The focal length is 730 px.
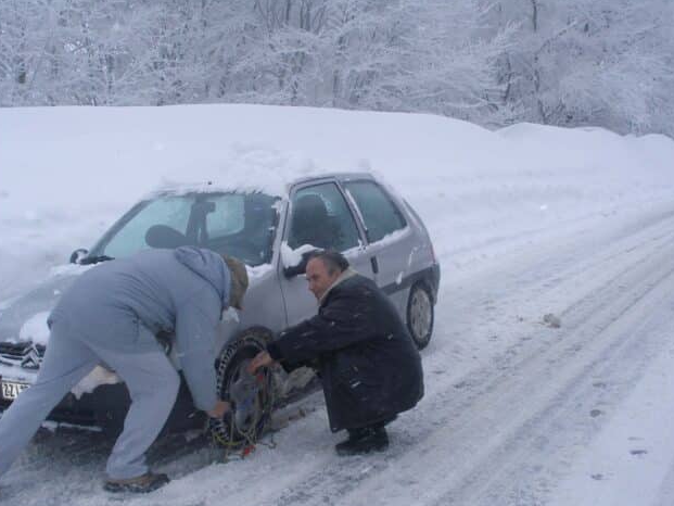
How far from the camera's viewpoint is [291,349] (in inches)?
160

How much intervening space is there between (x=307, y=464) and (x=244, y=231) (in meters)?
1.67

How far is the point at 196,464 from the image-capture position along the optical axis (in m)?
4.13

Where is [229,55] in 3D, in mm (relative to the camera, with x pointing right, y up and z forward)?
(-3050, 5588, 20518)

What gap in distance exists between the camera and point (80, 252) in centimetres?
515

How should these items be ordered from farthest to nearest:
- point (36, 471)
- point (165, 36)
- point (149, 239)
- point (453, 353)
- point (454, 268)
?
1. point (165, 36)
2. point (454, 268)
3. point (453, 353)
4. point (149, 239)
5. point (36, 471)

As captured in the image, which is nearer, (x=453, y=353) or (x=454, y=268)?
(x=453, y=353)

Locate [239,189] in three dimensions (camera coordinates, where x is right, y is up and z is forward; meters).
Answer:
(-0.71, 0.46, 5.24)

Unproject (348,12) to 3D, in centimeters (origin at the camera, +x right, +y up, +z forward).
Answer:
(31, 622, 1881)

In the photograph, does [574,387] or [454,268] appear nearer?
[574,387]

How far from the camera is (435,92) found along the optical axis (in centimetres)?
2169

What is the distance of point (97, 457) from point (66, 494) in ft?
1.61

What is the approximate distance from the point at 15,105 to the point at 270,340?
13088mm

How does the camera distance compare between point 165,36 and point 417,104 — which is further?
point 417,104

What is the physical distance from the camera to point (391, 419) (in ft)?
14.0

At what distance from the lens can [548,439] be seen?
4442 millimetres

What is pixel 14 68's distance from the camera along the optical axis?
14862 millimetres

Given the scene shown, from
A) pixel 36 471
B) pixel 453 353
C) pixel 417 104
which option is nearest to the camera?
pixel 36 471

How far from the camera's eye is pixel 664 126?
34.7 m

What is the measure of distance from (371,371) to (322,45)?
1586cm

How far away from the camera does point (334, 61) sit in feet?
65.6

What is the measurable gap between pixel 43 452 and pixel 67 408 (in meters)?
0.63

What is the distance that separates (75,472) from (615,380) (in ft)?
12.5
